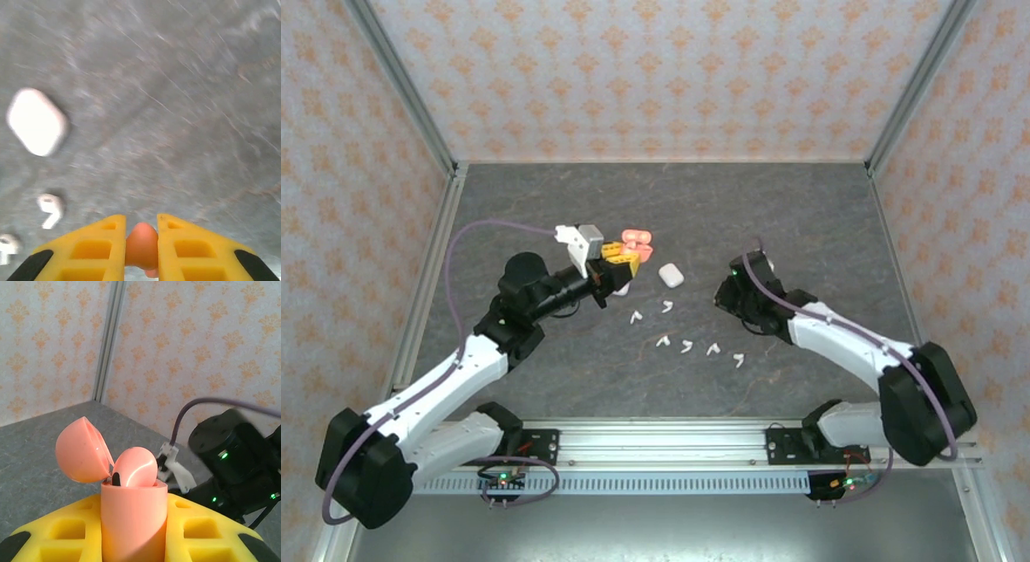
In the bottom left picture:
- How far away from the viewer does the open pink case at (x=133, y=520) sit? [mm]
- It's about 63 mm away.
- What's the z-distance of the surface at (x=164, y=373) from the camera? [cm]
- I'd say 78.3 cm.
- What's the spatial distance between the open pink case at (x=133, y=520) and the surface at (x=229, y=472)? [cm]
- Looks like 21.1 cm.
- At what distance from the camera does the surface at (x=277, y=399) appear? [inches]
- It's 25.2 in away.
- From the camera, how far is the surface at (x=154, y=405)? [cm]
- It's roughly 83.3 cm from the lens.
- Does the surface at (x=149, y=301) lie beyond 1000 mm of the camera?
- No.
